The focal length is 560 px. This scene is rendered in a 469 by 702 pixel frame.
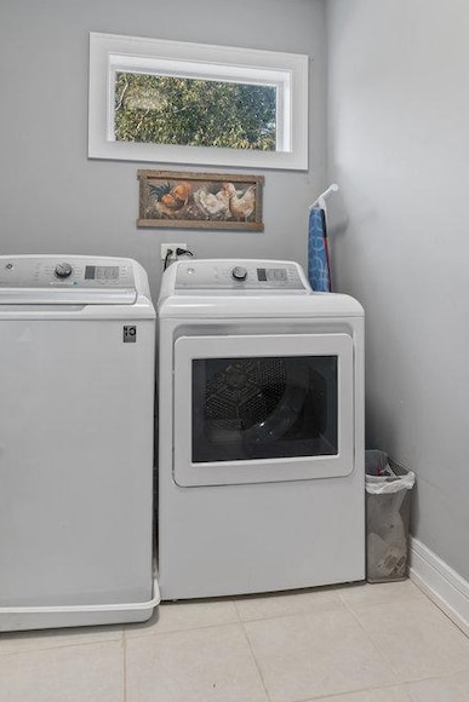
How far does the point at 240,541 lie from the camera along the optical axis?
1915 mm

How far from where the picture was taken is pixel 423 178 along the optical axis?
1.84 meters

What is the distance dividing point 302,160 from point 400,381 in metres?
1.23

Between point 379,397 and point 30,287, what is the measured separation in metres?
1.39

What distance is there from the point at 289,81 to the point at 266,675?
243cm

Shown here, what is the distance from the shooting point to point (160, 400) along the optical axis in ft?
6.05

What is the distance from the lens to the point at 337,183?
2.58 m

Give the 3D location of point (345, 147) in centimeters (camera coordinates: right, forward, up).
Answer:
(51, 246, 94)

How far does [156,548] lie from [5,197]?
5.16 feet

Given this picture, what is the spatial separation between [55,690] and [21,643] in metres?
0.25

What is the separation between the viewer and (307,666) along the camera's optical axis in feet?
5.36

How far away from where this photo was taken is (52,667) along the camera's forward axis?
65.4 inches

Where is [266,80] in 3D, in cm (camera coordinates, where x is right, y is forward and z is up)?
(16, 268, 137)

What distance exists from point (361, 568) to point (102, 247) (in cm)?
166

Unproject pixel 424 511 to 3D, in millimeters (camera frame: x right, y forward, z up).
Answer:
(644, 1987, -527)

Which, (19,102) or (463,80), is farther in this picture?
(19,102)

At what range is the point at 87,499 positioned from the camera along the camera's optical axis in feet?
5.87

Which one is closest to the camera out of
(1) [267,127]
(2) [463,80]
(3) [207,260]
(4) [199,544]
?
(2) [463,80]

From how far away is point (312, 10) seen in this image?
8.55 feet

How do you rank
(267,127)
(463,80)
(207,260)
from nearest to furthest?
(463,80), (207,260), (267,127)

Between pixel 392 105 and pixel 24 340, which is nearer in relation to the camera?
pixel 24 340

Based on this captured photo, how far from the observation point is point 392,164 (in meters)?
2.04

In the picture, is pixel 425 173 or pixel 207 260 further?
pixel 207 260
